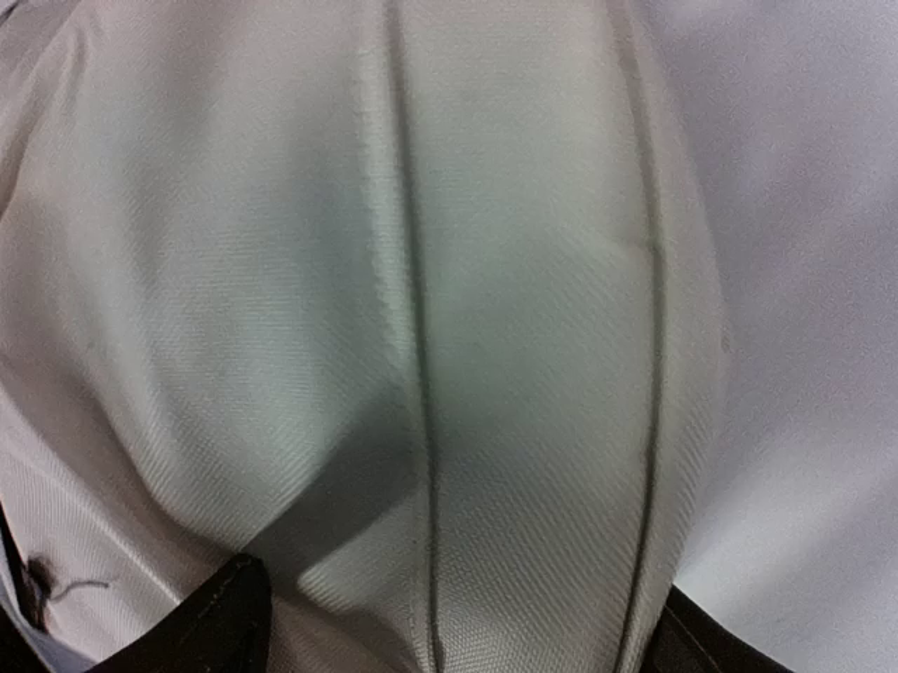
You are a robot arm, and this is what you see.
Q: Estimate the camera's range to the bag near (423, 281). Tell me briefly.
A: 96 mm from the camera.
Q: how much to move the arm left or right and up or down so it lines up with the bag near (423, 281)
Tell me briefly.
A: About 5 mm to the left and 55 mm up.
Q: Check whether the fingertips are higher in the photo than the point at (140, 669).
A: Yes.
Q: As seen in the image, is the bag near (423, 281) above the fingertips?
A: Yes.
